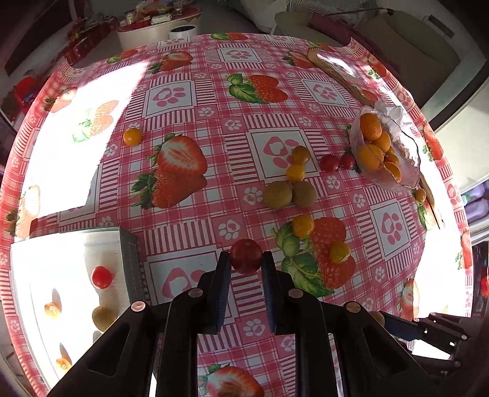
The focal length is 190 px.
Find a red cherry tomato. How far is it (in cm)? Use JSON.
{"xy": [246, 256], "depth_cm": 11.4}
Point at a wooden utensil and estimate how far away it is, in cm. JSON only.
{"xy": [333, 71], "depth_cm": 28.5}
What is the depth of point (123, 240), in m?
0.126
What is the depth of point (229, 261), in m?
0.111
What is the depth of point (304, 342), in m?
0.048
